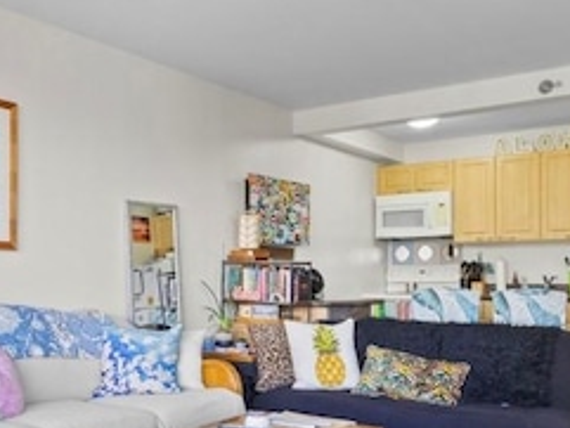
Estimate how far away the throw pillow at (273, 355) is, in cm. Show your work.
Opposite edges: (265, 319), (276, 389)
Real span ~ 40.1 cm
Apparent span = sqrt((276 - 265)**2 + (389 - 319)**2) = 71 px
Focal length ~ 740 px
Distance = focal length * real span / apparent span = 740 * 40.1 / 71 = 417.9 cm
